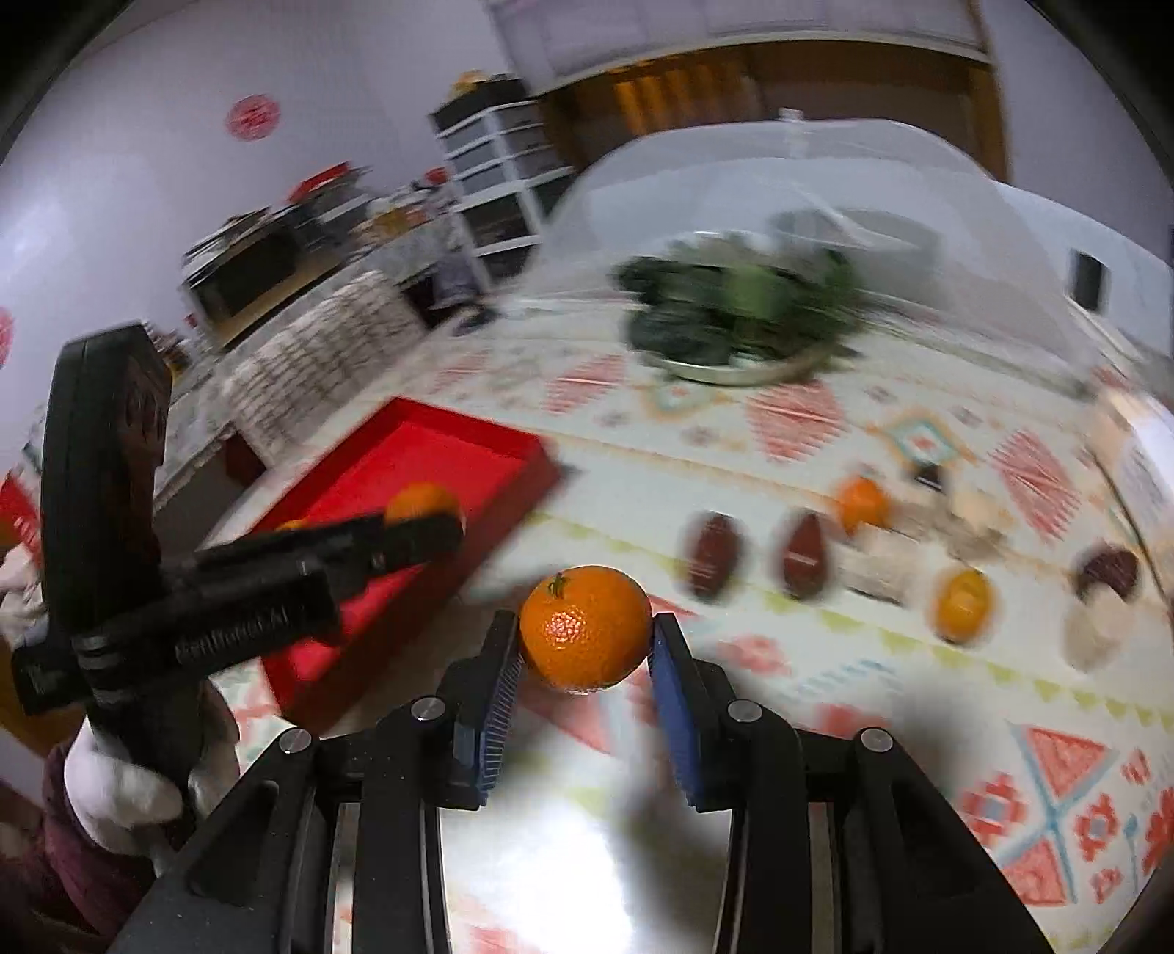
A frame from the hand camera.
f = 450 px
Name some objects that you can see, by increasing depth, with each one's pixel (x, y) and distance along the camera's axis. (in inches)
- beige food piece: [883, 564], 6.4 in
- dark red date: [715, 552], 7.9 in
- green leafy vegetable: [697, 313], 12.1 in
- red tray: [497, 474], 12.7 in
- black microwave oven: [239, 277], 36.9 in

